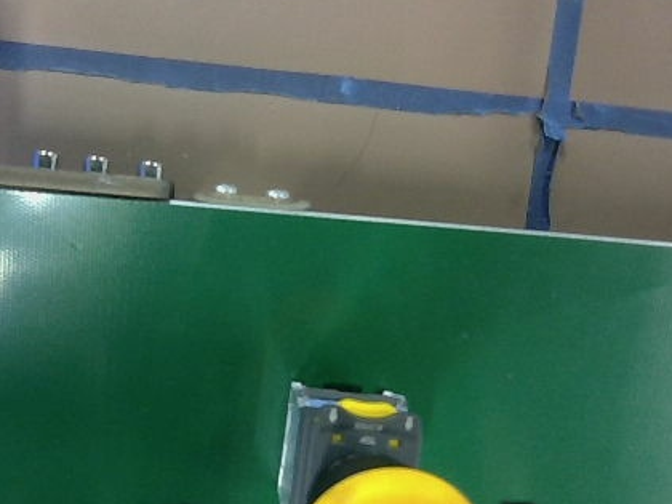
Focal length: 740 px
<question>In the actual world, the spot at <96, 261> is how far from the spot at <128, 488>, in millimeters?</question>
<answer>64 millimeters</answer>
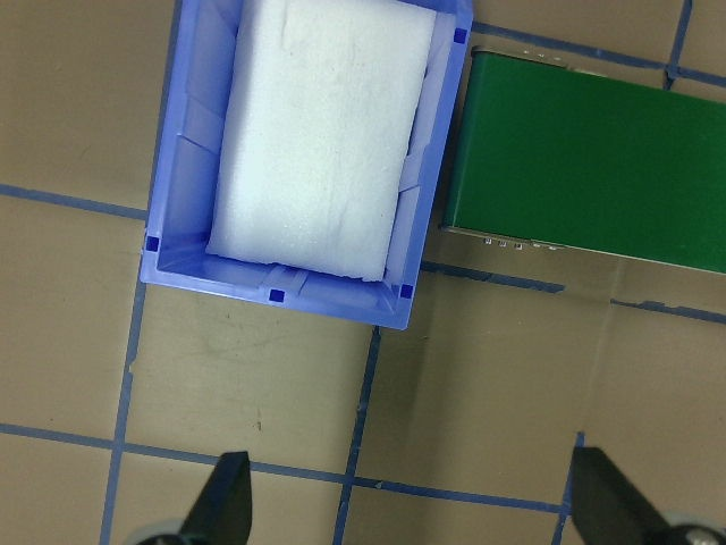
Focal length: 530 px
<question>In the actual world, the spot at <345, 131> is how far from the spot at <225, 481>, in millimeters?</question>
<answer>401 millimeters</answer>
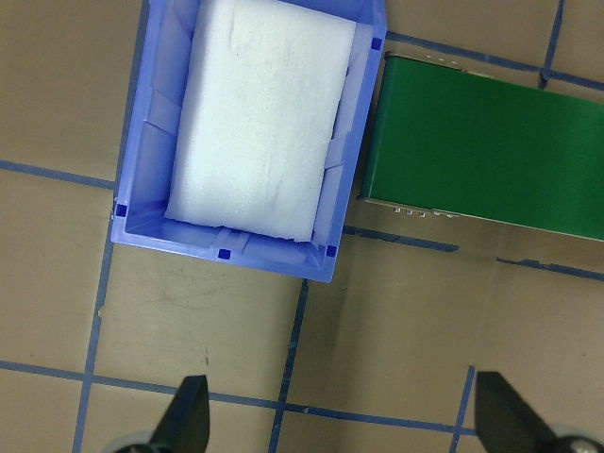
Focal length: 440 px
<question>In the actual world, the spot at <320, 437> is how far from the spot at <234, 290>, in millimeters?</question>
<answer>226 millimeters</answer>
